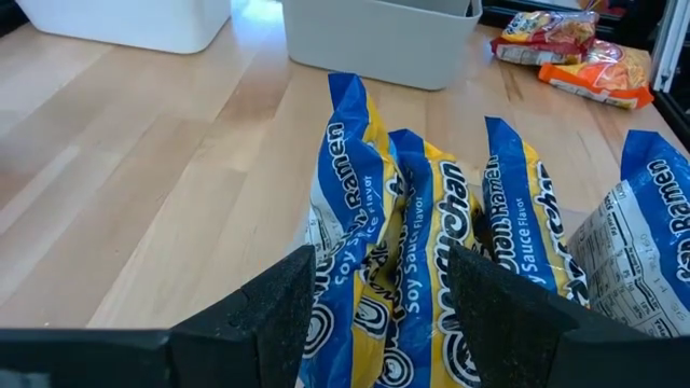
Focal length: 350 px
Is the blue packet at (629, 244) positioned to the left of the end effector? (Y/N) N.
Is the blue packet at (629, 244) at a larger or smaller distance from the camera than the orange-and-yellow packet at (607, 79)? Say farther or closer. Closer.
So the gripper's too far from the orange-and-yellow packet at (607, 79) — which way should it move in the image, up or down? Up.
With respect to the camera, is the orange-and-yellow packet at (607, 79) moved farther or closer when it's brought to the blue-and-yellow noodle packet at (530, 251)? Closer.
